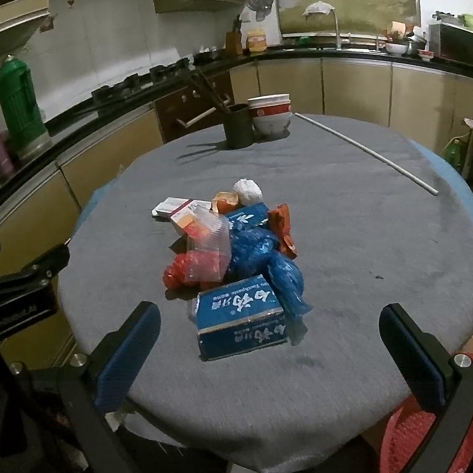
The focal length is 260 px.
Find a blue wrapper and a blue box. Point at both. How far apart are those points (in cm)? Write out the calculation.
Blue wrapper: pixel (285, 277), depth ≈ 28.5 cm
Blue box: pixel (240, 316), depth ≈ 25.6 cm
Difference across the image ≈ 5.9 cm
Depth difference = 28.5 − 25.6 = 2.9 cm
Distance = √(difference across the image² + depth difference²) = √(5.9² + 2.9²) = 6.6 cm
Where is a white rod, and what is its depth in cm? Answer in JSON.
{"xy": [404, 173], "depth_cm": 48.9}
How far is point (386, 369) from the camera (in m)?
0.222
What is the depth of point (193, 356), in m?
0.261
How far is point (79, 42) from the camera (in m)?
0.834
